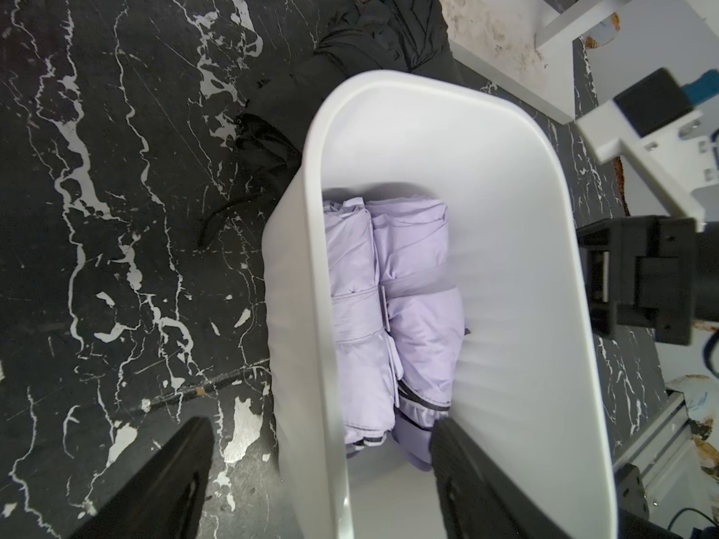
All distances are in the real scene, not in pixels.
how far apart the spot at (367, 468) and the spot at (10, 93)
No need to be exact. Answer in a sentence.
It comes to 34 centimeters.
how far apart the spot at (440, 315) and the spot at (388, 350)
No need to be exact. Answer in a sentence.
It comes to 4 centimeters.
how far apart the spot at (675, 83) and the spot at (166, 230)
No need to be exact. Answer in a sentence.
It comes to 31 centimeters.
Estimate how far from the lens the spot at (598, 180) is. No need to be exact. Answer in a sentence.
It's roughly 50 centimeters from the lens.
So how far away from us is the spot at (675, 83) in this picture? No need to be exact. Tell me briefly.
About 19 centimeters.
Which sits closer to the camera, the spot at (367, 468) or the spot at (440, 315), in this frame? Tell me briefly.
The spot at (440, 315).
How far is the spot at (166, 230) from where the picture was taken? No need to be exact. Answer in a sentence.
The spot at (166, 230) sits about 19 centimeters away.
How much distance separates the camera from the spot at (388, 350)? No need to be exact. Tell me briefly.
Close to 21 centimeters.
